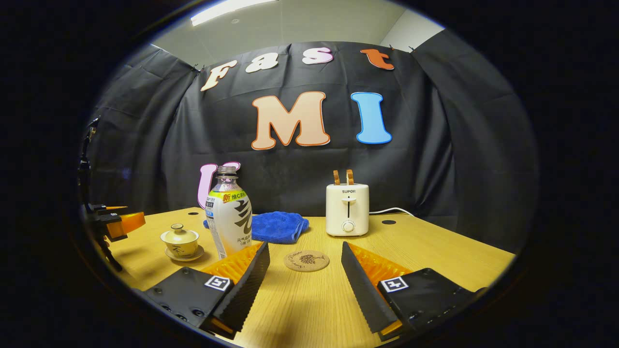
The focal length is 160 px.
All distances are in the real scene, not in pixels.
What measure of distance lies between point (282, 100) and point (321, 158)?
1.454ft

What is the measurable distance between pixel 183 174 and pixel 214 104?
1.908 ft

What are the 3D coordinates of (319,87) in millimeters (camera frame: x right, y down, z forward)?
(51, -583, 744)

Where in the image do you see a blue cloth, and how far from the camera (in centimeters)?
(279, 225), 55.2 centimeters

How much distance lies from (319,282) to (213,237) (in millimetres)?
209

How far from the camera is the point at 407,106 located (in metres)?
0.660

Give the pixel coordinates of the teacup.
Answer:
[180,240]

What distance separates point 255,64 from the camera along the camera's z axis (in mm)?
823

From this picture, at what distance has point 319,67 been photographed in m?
0.744

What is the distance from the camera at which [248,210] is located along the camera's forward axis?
0.211 m

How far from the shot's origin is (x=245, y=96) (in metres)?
0.796

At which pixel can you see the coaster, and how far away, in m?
(305, 260), 0.326 m

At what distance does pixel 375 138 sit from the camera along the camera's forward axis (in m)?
0.706

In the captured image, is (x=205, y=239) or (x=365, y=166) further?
(x=365, y=166)

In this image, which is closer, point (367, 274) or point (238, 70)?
point (367, 274)

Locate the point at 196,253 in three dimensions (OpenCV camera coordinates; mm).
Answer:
(-282, 211, 266)

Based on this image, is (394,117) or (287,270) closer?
(287,270)

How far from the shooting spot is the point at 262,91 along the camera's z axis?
0.785m

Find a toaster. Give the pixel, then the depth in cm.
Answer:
(347, 209), 46.3 cm

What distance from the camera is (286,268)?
29.0 centimetres

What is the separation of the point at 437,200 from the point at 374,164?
1.457 feet

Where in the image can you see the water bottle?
(229, 217)
